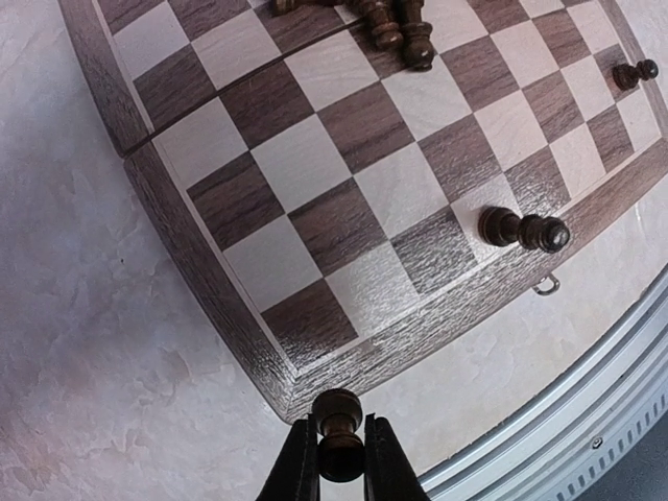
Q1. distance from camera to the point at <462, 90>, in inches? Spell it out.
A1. Six inches

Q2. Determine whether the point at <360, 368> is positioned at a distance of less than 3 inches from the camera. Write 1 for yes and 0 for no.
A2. 0

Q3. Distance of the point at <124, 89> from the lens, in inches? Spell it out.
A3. Five inches

